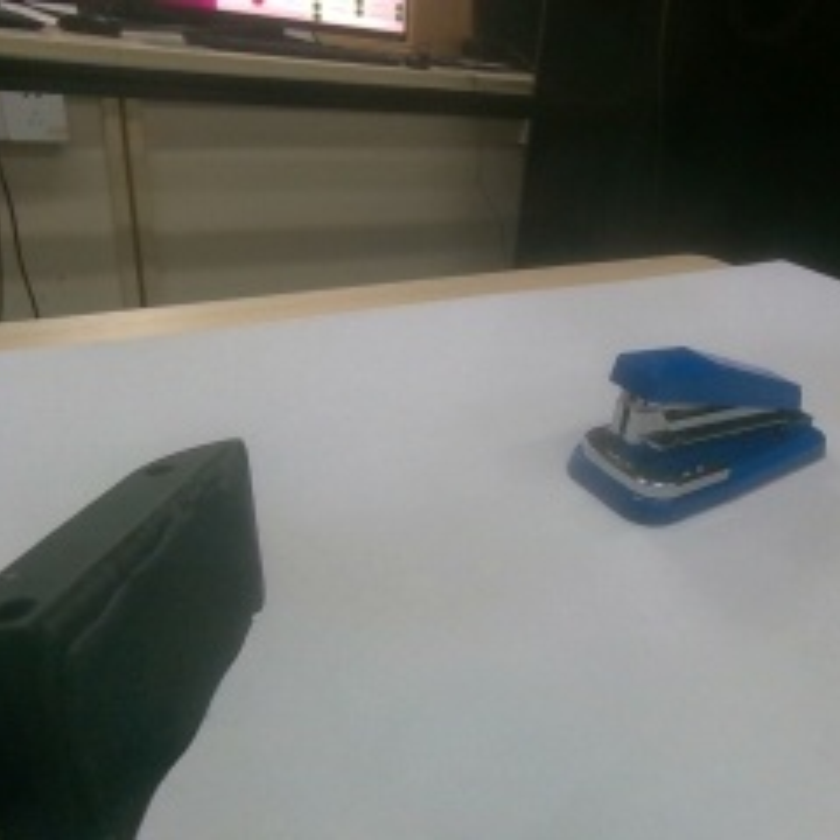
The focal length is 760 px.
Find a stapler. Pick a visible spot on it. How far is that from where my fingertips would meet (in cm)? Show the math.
Where the fingertips would meet: pixel (597, 470), depth ≈ 11.4 cm
Stapler: pixel (708, 432), depth ≈ 33.2 cm
Ahead = object depth - fingertip depth = 33.2 - 11.4 = 21.8 cm
Right of the fingertips ≈ 6.7 cm
Down from the fingertips ≈ -0.2 cm
Straight-line distance = √(ahead² + right² + down²) = √(21.8² + 6.7² + (-0.2)²) = 22.8 cm
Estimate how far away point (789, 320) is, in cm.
58.1
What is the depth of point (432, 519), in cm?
29.2
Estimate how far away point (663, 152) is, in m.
1.246
